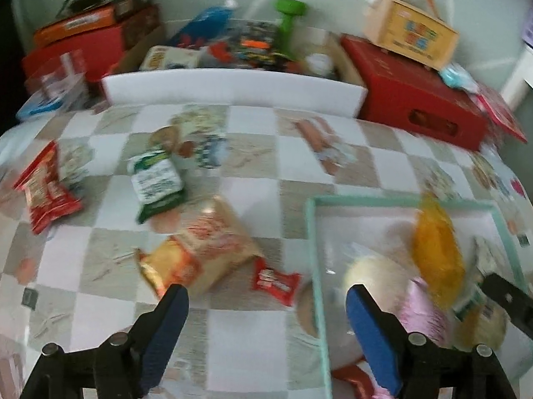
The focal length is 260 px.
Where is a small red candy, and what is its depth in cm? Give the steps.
Pixel: (273, 281)
Endpoints: (253, 273), (296, 291)
Apparent span = sqrt((296 - 253)^2 + (291 - 273)^2) = 47 px
Real span ≈ 3.7 cm
Distance = focal length * real span / apparent span = 260 * 3.7 / 47 = 20.5 cm
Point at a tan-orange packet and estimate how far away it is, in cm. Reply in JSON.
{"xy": [204, 251], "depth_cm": 17.4}
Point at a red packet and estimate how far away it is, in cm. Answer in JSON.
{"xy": [46, 189], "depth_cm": 17.9}
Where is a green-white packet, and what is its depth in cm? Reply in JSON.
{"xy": [156, 181], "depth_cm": 22.0}
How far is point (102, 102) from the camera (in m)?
0.396
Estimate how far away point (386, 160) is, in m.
0.302
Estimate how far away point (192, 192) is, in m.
0.246
